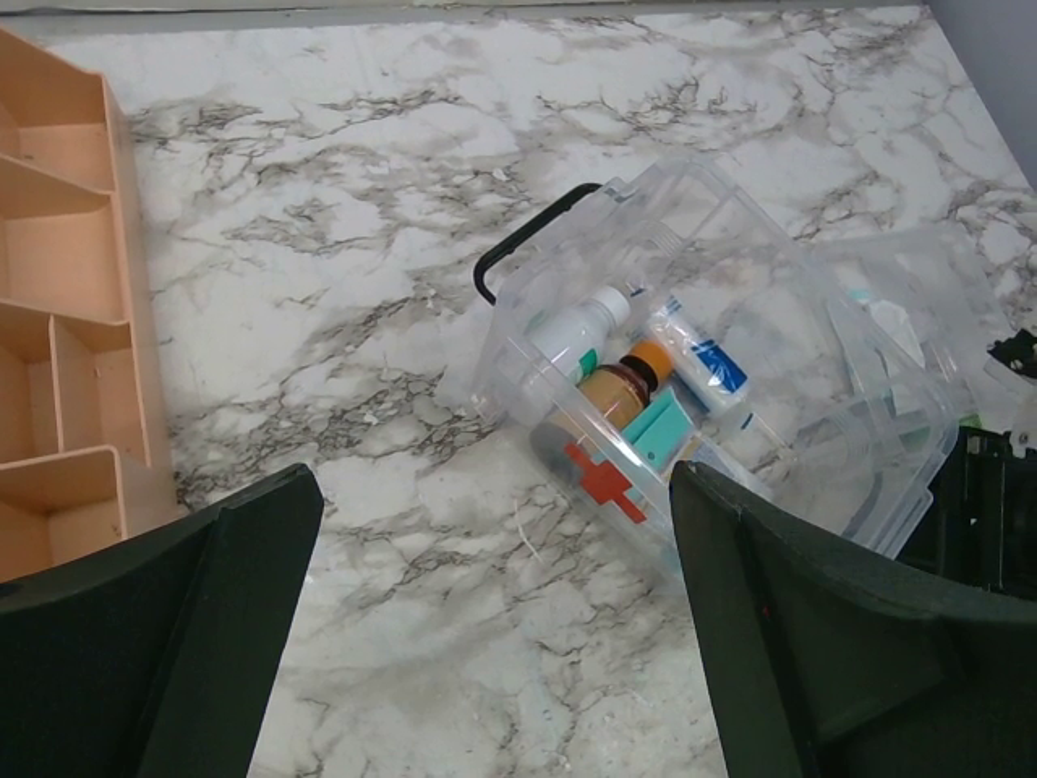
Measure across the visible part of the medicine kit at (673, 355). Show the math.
Real size ≈ 25.9 cm
Edges: (521, 228), (901, 547)
Apparent size = √((901 − 521)² + (547 − 228)²) = 496 px
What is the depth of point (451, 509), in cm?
37.8
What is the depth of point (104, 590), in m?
0.075
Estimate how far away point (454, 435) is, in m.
0.392
